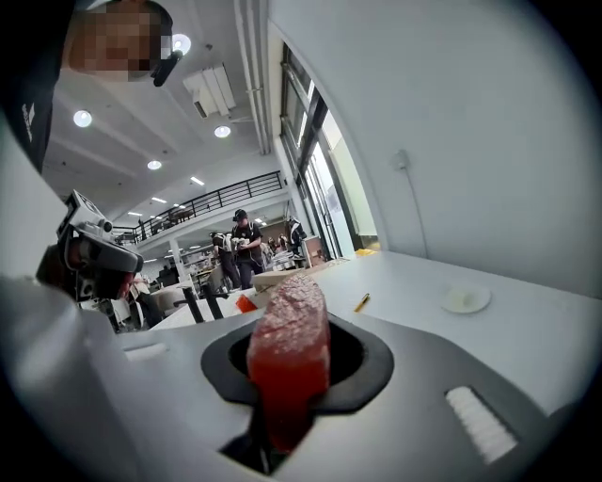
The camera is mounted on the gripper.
Is the surface at <205, 295> nearer the camera than the surface at <255, 198>, or is it the reverse? Answer: The surface at <205, 295>
What depth would a depth sensor at the camera report for the surface at <366, 312>, in millimetres? Answer: 374 millimetres
Which one is deeper in the image, the surface at <259, 149> or the surface at <263, 302>? Answer: The surface at <259, 149>
Report the depth value at the surface at <212, 226>. Report lengths in millimetres. Answer: 5221 millimetres
How far does the camera sit from the surface at <354, 160>, in millimetres? Answer: 938 millimetres
